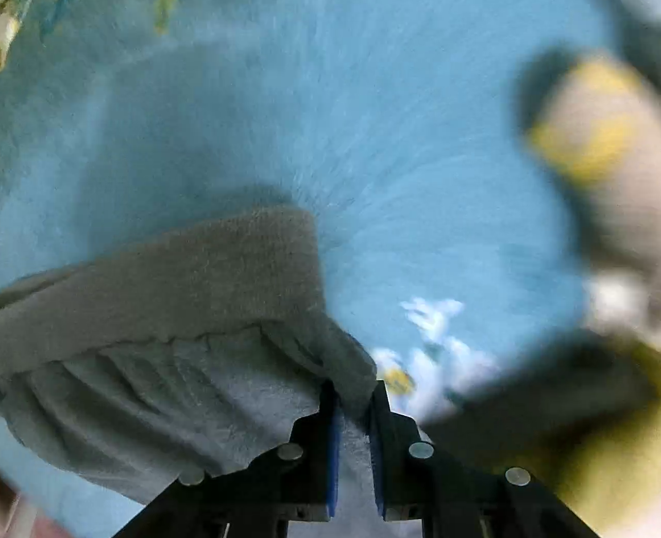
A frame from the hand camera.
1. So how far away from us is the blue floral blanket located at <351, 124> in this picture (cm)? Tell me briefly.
Somewhere near 13cm.
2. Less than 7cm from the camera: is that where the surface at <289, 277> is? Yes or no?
no
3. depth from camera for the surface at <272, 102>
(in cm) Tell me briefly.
Roughly 12cm from the viewpoint.
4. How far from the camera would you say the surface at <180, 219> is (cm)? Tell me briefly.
13cm from the camera.
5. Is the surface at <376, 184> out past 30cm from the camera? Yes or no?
no
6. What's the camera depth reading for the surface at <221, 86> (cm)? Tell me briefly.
I'd estimate 11cm.
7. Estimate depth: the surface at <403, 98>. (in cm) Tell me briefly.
The surface at <403, 98> sits about 13cm away.
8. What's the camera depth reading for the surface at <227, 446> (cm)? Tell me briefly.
Roughly 14cm.
